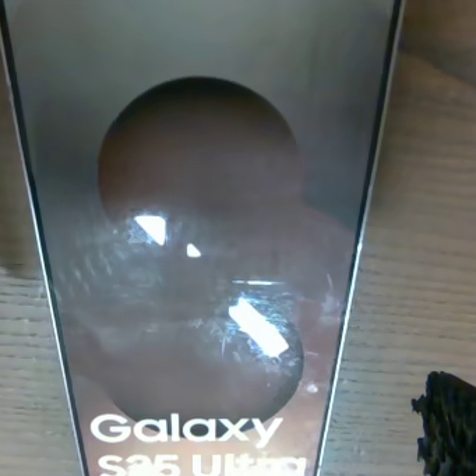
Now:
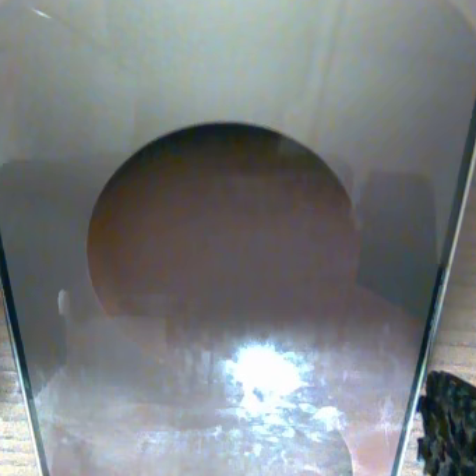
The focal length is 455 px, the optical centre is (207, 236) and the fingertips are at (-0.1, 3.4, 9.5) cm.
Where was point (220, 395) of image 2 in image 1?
[200, 294]
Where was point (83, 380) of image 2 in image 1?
[93, 281]
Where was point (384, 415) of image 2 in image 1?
[326, 308]
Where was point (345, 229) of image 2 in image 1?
[292, 161]
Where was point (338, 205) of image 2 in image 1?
[286, 142]
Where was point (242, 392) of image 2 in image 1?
[216, 291]
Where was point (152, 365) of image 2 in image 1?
[148, 269]
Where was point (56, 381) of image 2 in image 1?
[73, 282]
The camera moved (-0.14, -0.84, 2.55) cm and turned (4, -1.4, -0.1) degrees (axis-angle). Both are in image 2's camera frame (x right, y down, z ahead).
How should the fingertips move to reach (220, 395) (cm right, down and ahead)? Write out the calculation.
In image 1: (200, 294)
Lens distortion: small
Corrected for the turn = (200, 294) rotated by (-4, 1.4, 0.1) degrees = (211, 327)
Disparity in y = 327 − 395 = -68 px
Pixels from centre = 327 − 236 = 91 px
Depth = (focal length × move down − pixels from centre × move ahead) / disparity = (455 × (-0.84) − 91 × 2.55) / (-68) = (-382.2 − 232.05) / (-68) = -614.25 / (-68) = 9.0 cm
Right of the camera = (x − centre x) × depth / focal length = (220 − 207) × 9.0 / 455 = 0.3 cm
Down from the camera = (y − centre y) × depth / focal length = (395 − 236) × 9.0 / 455 = 3.1 cm
From the fingertips = (right, down, depth) − fingertips = (0.3, 3.1, 9.0) − (-0.1, 3.4, 9.5) = (0.4, -0.3, -0.5) cm
Is that point where the fingertips would close? yes
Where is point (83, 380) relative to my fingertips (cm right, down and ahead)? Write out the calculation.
In image 1: (93, 281)
Lens distortion: small
Corrected for the turn = (93, 281) rotated by (-4, 1.4, 0.1) degrees = (104, 313)
Disparity in y = 313 − 380 = -67 px
Pixels from centre = 313 − 236 = 77 px
Depth = (focal length × move down − pixels from centre × move ahead) / disparity = (455 × (-0.84) − 77 × 2.55) / (-67) = (-382.2 − 196.35) / (-67) = -578.55 / (-67) = 8.6 cm
Right of the camera = (x − centre x) × depth / focal length = (83 − 207) × 8.6 / 455 = -2.3 cm
Down from the camera = (y − centre y) × depth / focal length = (380 − 236) × 8.6 / 455 = 2.7 cm
From the fingertips = (right, down, depth) − fingertips = (-2.3, 2.7, 8.6) − (-0.1, 3.4, 9.5) = (-2.2, -0.7, -0.9) cm
Is that point where the fingertips would close? maybe
